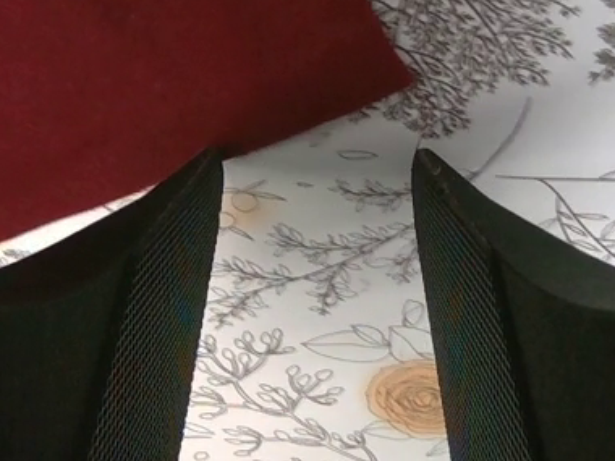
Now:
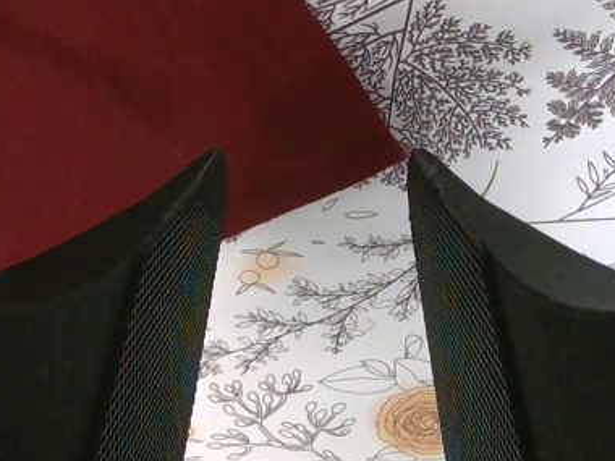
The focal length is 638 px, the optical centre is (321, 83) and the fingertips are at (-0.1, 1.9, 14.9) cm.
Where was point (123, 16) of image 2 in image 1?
out of view
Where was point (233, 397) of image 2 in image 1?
[207, 352]
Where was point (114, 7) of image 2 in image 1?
out of view
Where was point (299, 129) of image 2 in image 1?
[284, 44]
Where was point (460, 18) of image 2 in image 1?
out of view
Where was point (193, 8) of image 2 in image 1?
out of view
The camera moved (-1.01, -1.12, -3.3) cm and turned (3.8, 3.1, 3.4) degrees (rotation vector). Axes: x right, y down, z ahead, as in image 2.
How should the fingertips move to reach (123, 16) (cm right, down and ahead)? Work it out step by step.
Match in image 1: out of view, so can't triangulate
Depth ~ 15.7 cm
Right of the camera = (x - centre x) * depth / focal length = (123 - 321) * 15.7 / 638 = -4.9 cm
Down from the camera = (y - centre y) * depth / focal length = (16 - 83) * 15.7 / 638 = -1.6 cm
From the fingertips = (right, down, depth) - fingertips = (-4.9, -1.6, 15.7) - (-0.1, 1.9, 14.9) = (-4.8, -3.5, 0.8) cm
Between the fingers? no
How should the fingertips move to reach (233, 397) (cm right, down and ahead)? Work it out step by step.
Match in image 1: (207, 352)
Lens distortion: small
Corrected for the turn = (207, 352) rotated by (-3.8, -3.1, -3.4) degrees = (185, 414)
Disparity in x = 185 - 233 = -48 px
Pixels from centre = 185 - 321 = -136 px
Depth = (focal length * move right - pixels from centre * move ahead) / disparity = (638 * (-1.01) - (-136) * (-3.3)) / (-48) = (-644.38 - 448.8) / (-48) = -1093.18 / (-48) = 22.8 cm
Right of the camera = (x - centre x) * depth / focal length = (233 - 321) * 22.8 / 638 = -3.1 cm
Down from the camera = (y - centre y) * depth / focal length = (397 - 83) * 22.8 / 638 = 11.2 cm
From the fingertips = (right, down, depth) - fingertips = (-3.1, 11.2, 22.8) - (-0.1, 1.9, 14.9) = (-3.0, 9.3, 7.9) cm
Between the fingers? no
